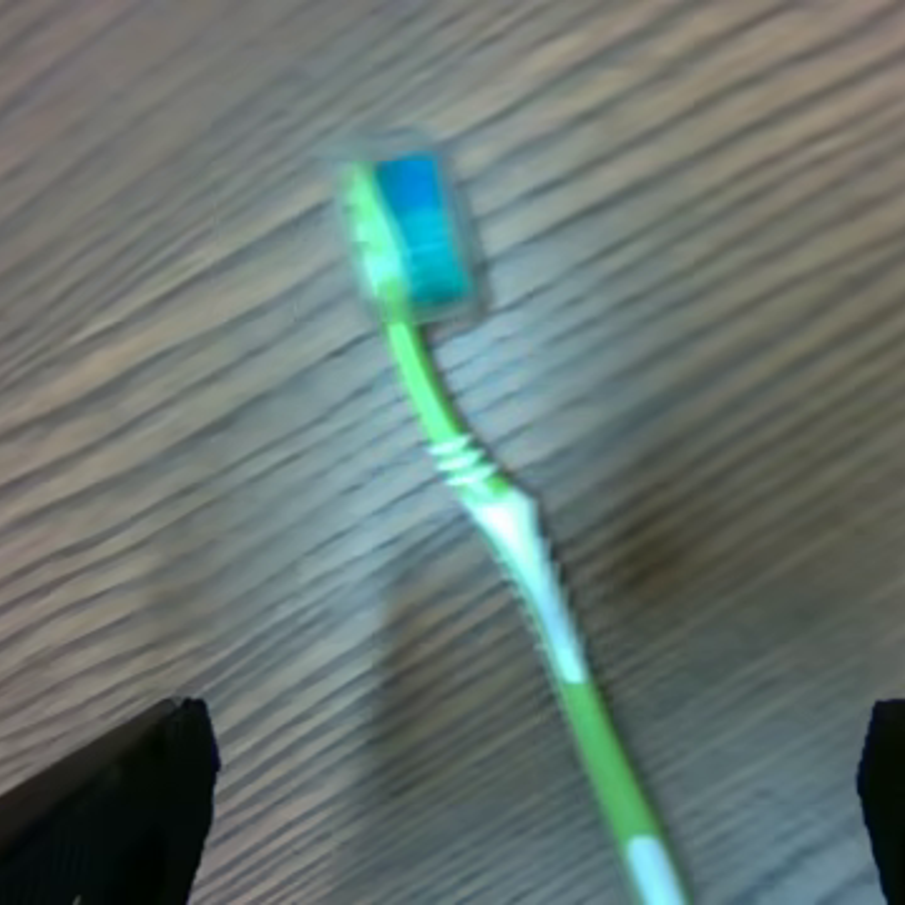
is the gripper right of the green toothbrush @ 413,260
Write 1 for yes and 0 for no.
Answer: 1
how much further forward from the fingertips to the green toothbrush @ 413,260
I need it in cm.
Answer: About 8.2 centimetres.
